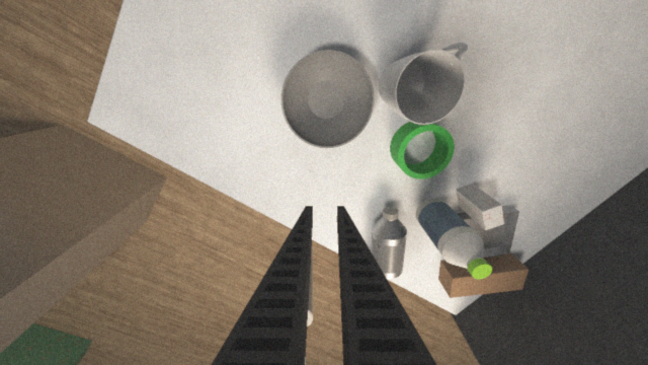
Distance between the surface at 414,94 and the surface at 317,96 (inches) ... 6.5
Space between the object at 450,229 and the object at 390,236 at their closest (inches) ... 1.3
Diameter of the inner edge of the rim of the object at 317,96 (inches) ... 5.4
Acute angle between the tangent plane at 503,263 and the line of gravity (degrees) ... 0
